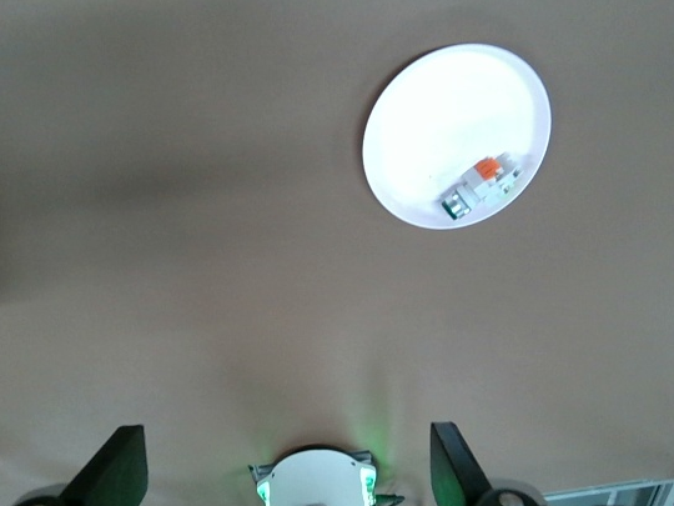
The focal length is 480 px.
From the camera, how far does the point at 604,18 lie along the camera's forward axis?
444 mm

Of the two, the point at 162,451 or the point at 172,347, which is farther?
the point at 162,451

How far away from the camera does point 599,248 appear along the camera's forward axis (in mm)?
580

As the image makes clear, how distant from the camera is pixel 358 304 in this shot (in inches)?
23.28

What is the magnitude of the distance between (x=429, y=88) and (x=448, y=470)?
1.294ft

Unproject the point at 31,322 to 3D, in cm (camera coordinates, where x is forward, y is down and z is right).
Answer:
(56.1, 8.4, -36.6)

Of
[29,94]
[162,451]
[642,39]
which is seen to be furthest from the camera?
[162,451]

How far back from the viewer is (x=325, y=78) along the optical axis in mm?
448

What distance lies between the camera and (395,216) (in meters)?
0.53

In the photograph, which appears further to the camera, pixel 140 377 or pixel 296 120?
pixel 140 377

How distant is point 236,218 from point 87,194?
0.15 meters

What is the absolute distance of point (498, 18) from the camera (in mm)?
436

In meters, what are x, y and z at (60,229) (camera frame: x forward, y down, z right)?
(0.501, -0.025, -0.295)

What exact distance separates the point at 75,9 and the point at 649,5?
1.653ft

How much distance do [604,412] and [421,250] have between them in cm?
44.2

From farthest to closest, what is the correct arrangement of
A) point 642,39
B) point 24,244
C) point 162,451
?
1. point 162,451
2. point 24,244
3. point 642,39

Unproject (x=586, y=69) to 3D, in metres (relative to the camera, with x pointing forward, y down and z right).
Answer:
(0.467, -0.175, 0.237)

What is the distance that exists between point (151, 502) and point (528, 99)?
2.616 feet

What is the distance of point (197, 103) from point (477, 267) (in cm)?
36.1

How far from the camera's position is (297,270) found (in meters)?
0.56

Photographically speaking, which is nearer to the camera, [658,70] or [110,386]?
[658,70]

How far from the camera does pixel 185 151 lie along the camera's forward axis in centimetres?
47.1

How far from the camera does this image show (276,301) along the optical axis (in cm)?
57.7
